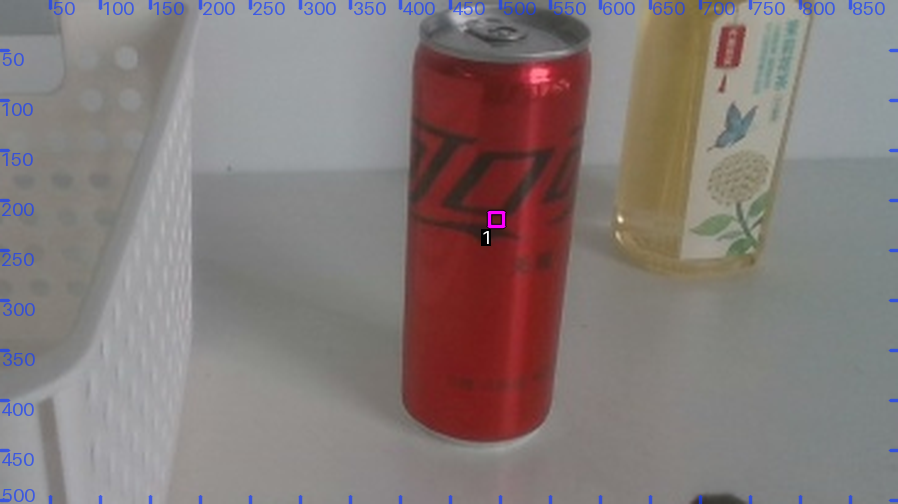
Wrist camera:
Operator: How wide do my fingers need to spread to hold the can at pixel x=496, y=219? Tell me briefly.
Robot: The true width of the can at pixel x=496, y=219 is 52 millimeters.
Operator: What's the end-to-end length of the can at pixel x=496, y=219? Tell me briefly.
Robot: At full length, the can at pixel x=496, y=219 measures close to 150 millimeters.
